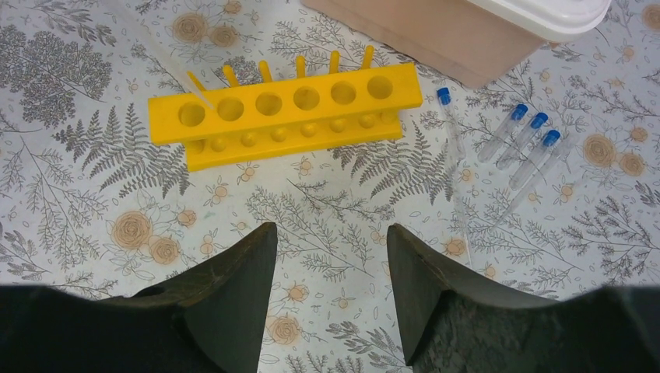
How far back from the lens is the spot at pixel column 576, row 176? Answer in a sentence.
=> In this image, the depth of the spot at pixel column 576, row 176 is roughly 381 millimetres.
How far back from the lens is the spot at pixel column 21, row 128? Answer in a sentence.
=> In this image, the depth of the spot at pixel column 21, row 128 is roughly 359 millimetres.
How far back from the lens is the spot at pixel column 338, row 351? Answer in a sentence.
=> In this image, the depth of the spot at pixel column 338, row 351 is roughly 336 millimetres.
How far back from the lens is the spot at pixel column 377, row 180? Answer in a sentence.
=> In this image, the depth of the spot at pixel column 377, row 180 is roughly 369 millimetres.
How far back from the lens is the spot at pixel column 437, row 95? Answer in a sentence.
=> In this image, the depth of the spot at pixel column 437, row 95 is roughly 389 millimetres.
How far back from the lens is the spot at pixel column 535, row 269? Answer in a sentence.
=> In this image, the depth of the spot at pixel column 535, row 269 is roughly 360 millimetres.
